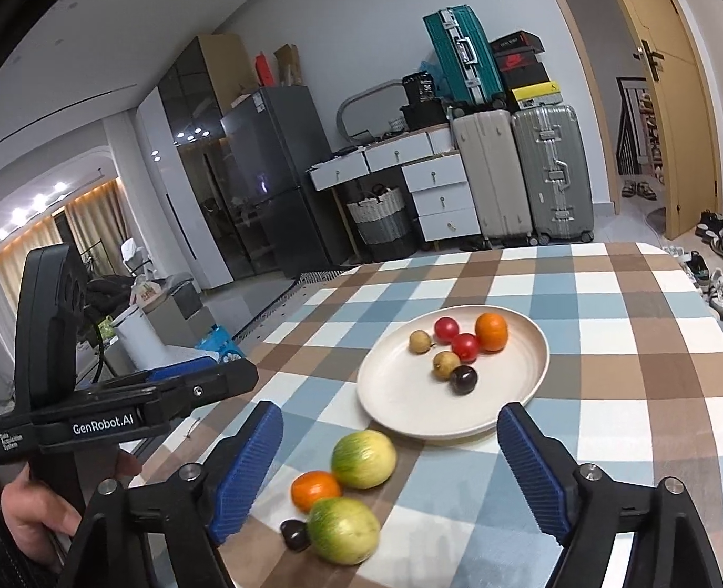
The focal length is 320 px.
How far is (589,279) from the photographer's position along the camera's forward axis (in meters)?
0.395

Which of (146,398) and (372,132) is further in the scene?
(372,132)

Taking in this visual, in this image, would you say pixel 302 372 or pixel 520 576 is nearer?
pixel 520 576

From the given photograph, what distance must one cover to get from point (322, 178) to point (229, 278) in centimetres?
180.5

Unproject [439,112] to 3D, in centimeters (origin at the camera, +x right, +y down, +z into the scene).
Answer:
(42.7, -106.8, 162.7)

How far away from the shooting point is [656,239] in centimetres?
121.0

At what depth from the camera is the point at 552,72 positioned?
4.721ft

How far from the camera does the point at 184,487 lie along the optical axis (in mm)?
68

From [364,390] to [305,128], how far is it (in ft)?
7.859

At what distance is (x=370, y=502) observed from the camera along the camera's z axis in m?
0.231

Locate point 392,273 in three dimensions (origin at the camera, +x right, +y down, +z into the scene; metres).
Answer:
(0.065, -0.042, 0.682)

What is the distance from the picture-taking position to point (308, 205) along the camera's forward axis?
2.271 metres

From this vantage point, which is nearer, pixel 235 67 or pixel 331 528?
pixel 331 528

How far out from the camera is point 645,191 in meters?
1.761

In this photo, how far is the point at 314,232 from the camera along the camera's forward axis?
94.04 inches

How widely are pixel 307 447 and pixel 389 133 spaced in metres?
2.056

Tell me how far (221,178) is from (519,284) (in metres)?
3.051

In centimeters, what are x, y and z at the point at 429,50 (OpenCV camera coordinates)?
(41.6, -169.8, 172.2)

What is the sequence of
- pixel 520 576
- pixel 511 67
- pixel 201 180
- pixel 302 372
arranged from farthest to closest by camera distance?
pixel 201 180, pixel 511 67, pixel 302 372, pixel 520 576

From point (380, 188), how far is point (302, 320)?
1.754m

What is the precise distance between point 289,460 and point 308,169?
2.267 meters

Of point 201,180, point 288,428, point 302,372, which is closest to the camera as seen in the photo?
point 288,428

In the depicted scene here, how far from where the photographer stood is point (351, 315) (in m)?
0.582
